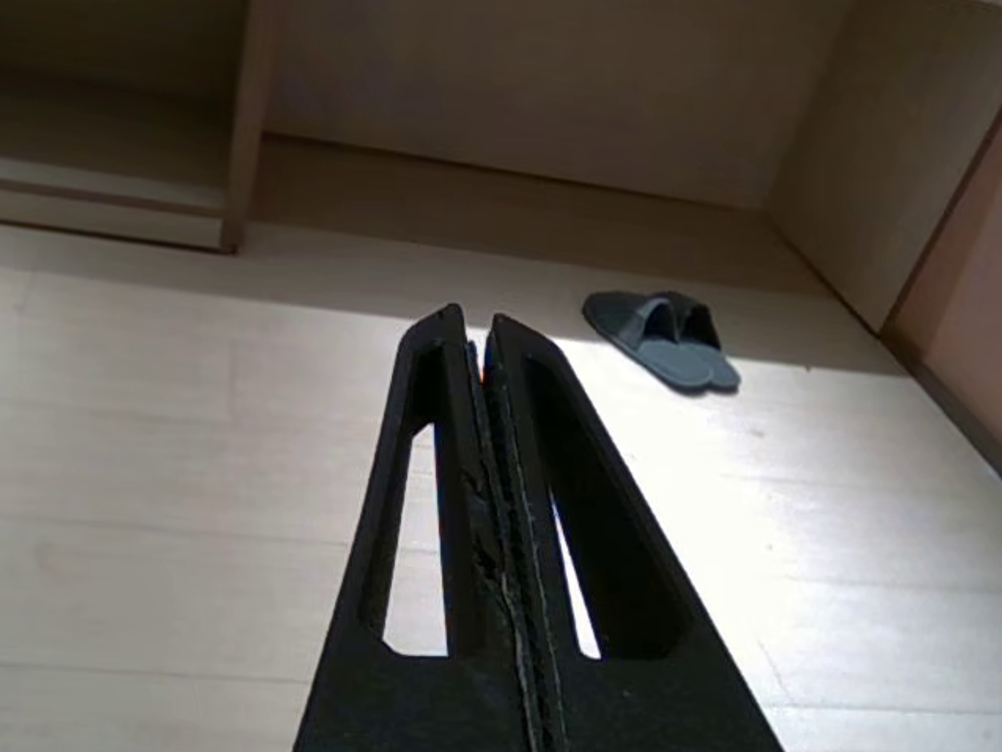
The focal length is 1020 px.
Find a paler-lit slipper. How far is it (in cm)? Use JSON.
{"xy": [656, 328], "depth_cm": 165.1}
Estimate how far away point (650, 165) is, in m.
2.199
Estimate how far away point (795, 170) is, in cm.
217.4
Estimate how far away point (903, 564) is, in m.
1.317
